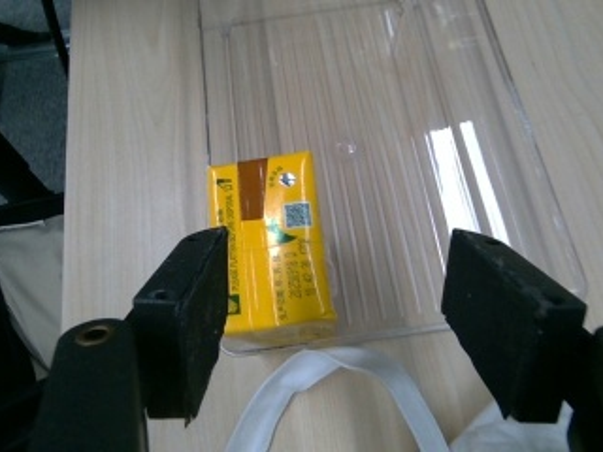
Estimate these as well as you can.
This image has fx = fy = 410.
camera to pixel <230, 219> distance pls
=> about 0.148m
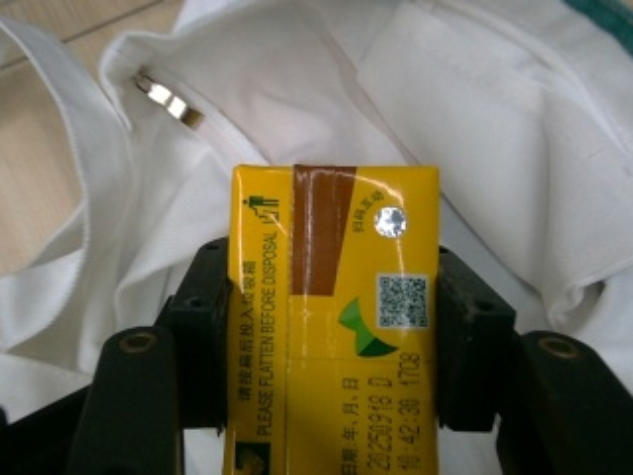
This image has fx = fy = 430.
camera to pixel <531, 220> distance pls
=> about 0.188m
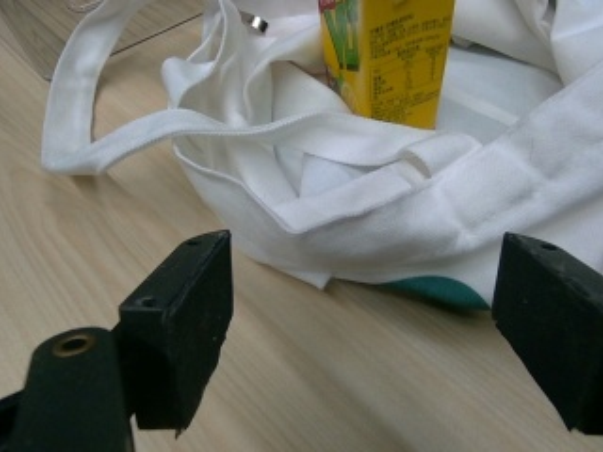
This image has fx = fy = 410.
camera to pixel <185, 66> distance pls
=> about 0.197m
